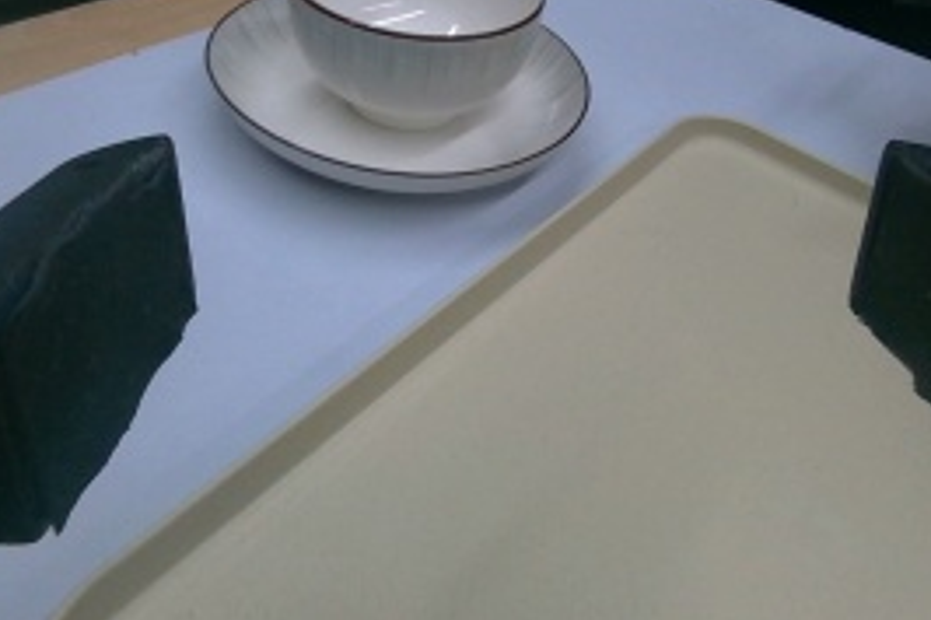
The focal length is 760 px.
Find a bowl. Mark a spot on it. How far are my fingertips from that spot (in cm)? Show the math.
Where the fingertips would meet: at (502, 174), depth ≈ 10.8 cm
Bowl: at (414, 1), depth ≈ 38.3 cm
Forward = object depth - fingertip depth = 38.3 - 10.8 = 27.5 cm
Right of the fingertips ≈ -3.2 cm
Down from the fingertips ≈ -9.9 cm
Distance = sqrt(forward^2 + right^2 + down^2) = sqrt(27.5^2 + (-3.2)^2 + (-9.9)^2) = 29.4 cm
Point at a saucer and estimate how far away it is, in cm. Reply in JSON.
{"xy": [547, 106], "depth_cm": 37.4}
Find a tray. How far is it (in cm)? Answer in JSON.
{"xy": [642, 446], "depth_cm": 24.9}
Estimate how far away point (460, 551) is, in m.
0.213
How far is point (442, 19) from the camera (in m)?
0.383
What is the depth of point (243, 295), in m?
0.278
